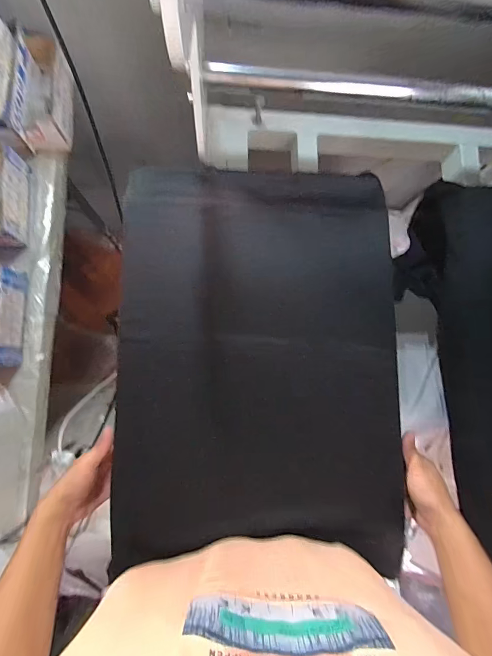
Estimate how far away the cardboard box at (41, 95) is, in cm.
56.6
